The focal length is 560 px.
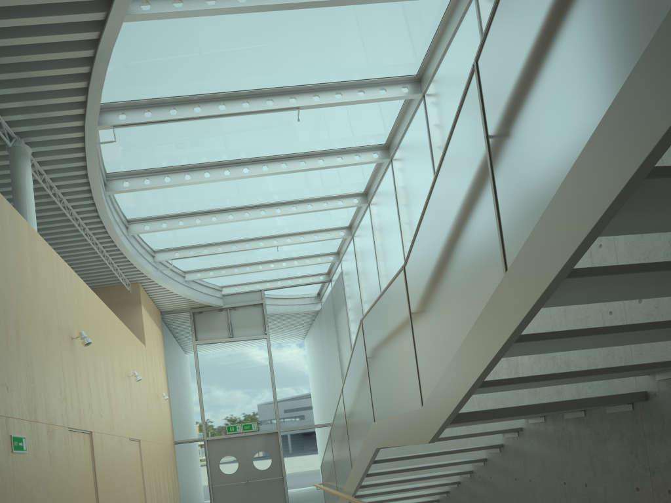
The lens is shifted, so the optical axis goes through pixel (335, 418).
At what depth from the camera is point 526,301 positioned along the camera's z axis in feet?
7.46

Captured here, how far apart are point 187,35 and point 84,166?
88.6 inches

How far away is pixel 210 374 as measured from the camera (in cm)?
1508

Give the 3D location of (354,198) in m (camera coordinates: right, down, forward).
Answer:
(0.36, -4.21, 10.69)

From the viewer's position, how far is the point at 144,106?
677 centimetres

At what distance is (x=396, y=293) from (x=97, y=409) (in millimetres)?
5017

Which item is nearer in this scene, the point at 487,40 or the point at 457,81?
the point at 487,40

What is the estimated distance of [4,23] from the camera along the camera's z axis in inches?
181

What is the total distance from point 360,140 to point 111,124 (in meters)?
3.75

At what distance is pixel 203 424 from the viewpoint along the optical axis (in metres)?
14.9

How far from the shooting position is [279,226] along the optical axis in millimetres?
11581

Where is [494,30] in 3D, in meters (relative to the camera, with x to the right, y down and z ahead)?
(0.66, -1.61, 2.32)

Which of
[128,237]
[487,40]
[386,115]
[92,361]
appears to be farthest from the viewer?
[128,237]

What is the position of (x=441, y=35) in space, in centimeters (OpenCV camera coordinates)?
(124, -449, 654)

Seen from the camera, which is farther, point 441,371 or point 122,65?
point 122,65

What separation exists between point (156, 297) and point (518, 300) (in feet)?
41.1

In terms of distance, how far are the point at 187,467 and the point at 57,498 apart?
9.29 m

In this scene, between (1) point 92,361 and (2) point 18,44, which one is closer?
(2) point 18,44

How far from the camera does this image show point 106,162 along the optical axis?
25.9 feet

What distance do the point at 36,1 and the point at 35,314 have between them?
2.62 metres

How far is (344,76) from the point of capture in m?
6.98

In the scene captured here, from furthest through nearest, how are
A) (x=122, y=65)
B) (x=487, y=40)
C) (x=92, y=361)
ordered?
(x=92, y=361), (x=122, y=65), (x=487, y=40)

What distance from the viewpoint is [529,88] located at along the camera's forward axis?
2113 millimetres
